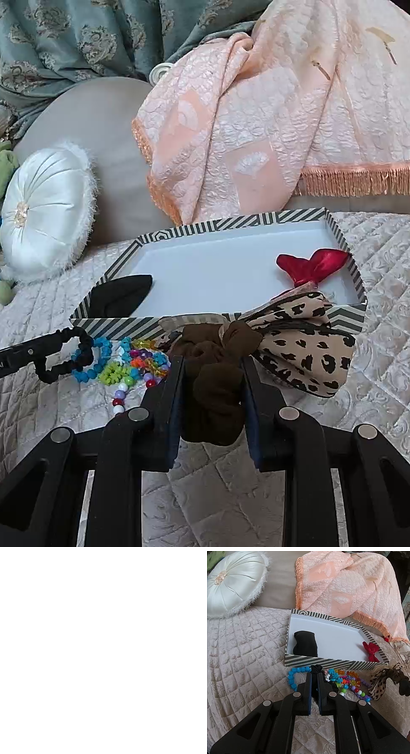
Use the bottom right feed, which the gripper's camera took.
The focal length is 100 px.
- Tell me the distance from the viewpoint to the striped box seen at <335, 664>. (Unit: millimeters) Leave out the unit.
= 196
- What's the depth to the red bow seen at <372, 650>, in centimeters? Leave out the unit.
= 28.2
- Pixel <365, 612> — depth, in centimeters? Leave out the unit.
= 41.0
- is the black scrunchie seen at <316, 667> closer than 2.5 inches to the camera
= no
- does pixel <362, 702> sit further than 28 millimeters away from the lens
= yes
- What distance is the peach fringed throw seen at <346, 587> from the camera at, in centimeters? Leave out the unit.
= 35.9
